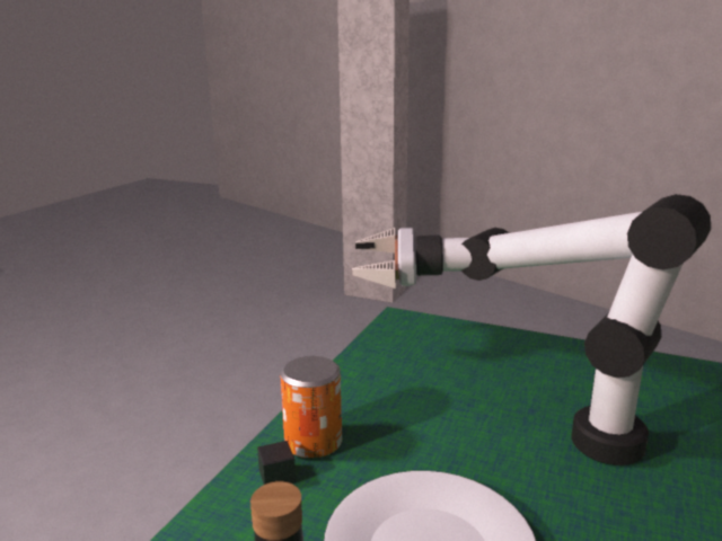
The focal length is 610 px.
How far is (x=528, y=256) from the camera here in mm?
834

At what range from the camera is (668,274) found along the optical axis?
658 millimetres

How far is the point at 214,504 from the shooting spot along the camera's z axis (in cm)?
68.8

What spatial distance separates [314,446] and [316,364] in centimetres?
10.0

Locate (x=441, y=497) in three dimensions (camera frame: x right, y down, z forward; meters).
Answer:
(0.090, 0.254, 0.680)

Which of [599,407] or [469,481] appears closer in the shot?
[469,481]

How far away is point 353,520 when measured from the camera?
0.65m

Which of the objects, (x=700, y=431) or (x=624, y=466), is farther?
(x=700, y=431)

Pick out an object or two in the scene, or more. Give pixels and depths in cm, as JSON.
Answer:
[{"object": "can", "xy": [311, 406], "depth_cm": 73.0}, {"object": "block", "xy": [276, 463], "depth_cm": 70.1}]

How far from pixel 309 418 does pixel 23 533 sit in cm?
146.2

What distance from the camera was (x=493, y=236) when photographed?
923 millimetres

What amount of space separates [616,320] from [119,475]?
5.809 ft

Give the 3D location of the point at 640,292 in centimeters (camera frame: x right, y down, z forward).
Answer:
(31.0, 2.4, 67.4)

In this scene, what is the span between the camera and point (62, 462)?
2.03m

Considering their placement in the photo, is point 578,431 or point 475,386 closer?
point 578,431

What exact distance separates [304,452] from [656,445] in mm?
449

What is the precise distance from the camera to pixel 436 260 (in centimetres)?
92.9

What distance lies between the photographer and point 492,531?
2.078 feet
